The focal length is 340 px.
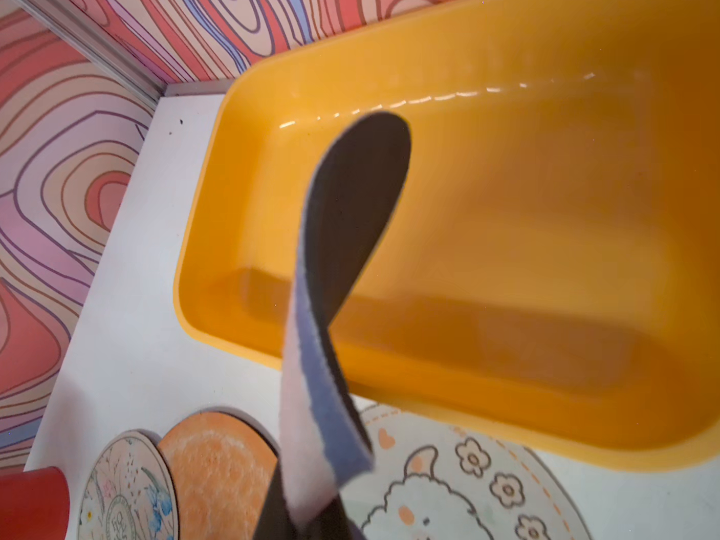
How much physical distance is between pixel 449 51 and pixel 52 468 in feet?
2.033

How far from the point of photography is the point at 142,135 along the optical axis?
552 millimetres

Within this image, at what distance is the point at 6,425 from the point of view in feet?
1.471

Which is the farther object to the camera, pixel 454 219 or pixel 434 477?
pixel 454 219

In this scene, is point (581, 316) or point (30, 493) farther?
point (30, 493)

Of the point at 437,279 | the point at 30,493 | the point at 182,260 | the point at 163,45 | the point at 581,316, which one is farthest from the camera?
the point at 163,45

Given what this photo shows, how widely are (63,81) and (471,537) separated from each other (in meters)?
0.682

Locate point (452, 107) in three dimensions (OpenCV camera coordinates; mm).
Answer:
(73, -125, 299)

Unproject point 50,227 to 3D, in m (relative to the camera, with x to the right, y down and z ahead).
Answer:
(-0.468, -0.060, 0.458)

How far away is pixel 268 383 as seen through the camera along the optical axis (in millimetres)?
313

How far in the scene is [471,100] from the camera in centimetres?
29.1

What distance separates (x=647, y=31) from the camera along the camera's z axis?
0.777ft

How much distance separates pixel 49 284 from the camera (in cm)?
46.9

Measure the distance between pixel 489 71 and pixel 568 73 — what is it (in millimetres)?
49

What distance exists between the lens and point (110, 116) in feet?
1.659

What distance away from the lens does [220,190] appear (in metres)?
0.329

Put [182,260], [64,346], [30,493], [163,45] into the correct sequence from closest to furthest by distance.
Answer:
[182,260] < [30,493] < [163,45] < [64,346]

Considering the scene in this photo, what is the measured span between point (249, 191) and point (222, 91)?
20.7 cm

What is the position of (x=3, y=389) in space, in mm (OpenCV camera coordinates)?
(-531, 167, 438)

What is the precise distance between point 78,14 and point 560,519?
2.352 feet

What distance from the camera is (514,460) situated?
234 millimetres

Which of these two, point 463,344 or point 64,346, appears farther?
point 64,346

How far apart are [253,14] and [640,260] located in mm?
396
